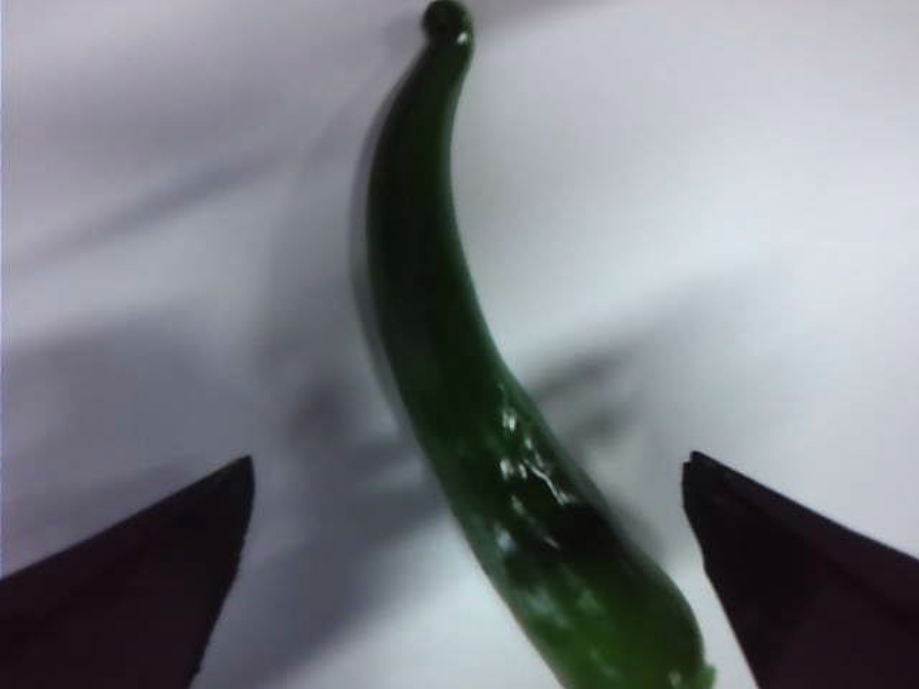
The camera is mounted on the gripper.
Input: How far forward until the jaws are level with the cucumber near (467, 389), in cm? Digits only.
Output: 0.8
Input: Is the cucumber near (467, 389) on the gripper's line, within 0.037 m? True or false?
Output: True.
